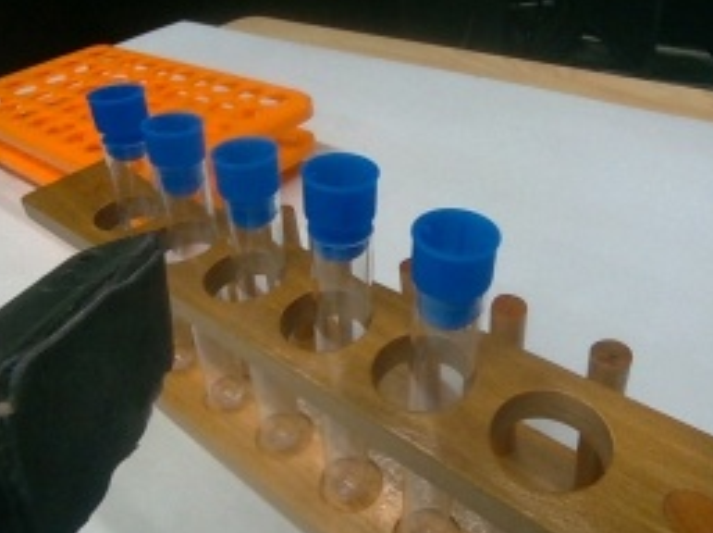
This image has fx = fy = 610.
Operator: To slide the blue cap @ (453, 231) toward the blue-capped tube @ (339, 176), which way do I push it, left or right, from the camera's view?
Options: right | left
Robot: left
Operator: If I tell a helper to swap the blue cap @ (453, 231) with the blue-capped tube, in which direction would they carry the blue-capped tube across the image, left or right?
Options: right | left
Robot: right
